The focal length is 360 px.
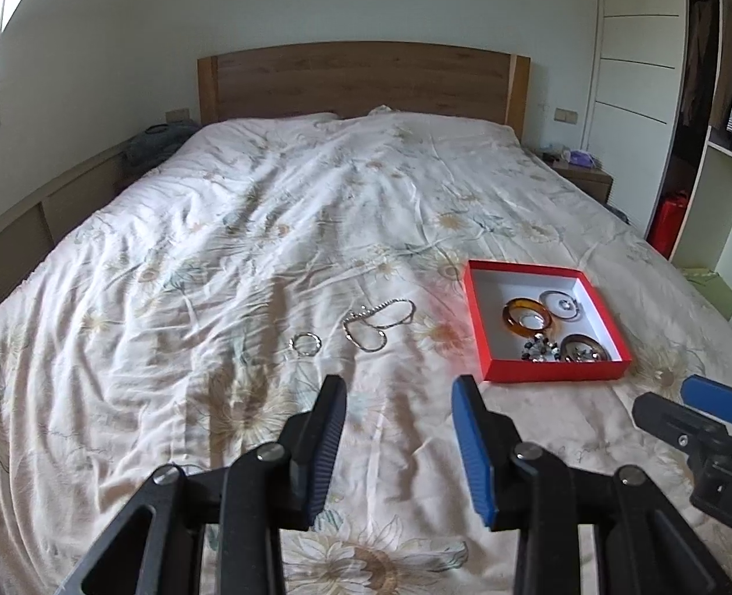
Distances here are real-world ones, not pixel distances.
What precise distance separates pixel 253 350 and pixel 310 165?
80.4cm

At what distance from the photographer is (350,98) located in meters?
1.711

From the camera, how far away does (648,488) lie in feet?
0.183

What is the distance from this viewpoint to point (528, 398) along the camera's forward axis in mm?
375

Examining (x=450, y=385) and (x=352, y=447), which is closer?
(x=352, y=447)

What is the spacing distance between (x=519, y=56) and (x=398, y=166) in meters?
1.267

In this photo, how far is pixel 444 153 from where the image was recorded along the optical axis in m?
1.275

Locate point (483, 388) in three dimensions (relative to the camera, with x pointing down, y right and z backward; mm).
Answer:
(107, 135, -393)

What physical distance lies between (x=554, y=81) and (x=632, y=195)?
0.842m

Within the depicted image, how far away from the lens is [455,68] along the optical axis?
160.4 cm

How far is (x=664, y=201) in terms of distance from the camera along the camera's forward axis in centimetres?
128.8

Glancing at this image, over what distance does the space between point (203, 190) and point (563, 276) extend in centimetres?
95.9

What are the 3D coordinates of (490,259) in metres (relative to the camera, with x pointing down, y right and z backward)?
(-0.068, 0.222, -0.611)

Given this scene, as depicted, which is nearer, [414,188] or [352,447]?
[352,447]

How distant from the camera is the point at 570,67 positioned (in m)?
1.574

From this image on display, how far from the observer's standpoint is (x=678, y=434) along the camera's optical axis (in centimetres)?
9.9

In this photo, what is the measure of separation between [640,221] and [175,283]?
78.26 inches

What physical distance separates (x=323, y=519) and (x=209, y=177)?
43.13 inches

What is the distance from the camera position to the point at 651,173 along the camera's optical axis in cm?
128.6

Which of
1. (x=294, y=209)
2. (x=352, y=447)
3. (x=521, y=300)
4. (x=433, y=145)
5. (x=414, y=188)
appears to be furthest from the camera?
(x=433, y=145)

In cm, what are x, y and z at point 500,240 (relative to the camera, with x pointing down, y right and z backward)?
(-11.5, 26.8, -67.3)

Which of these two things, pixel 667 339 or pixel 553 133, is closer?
pixel 667 339

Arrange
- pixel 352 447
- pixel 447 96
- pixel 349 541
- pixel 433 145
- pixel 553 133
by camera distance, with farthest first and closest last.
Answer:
1. pixel 553 133
2. pixel 447 96
3. pixel 433 145
4. pixel 352 447
5. pixel 349 541
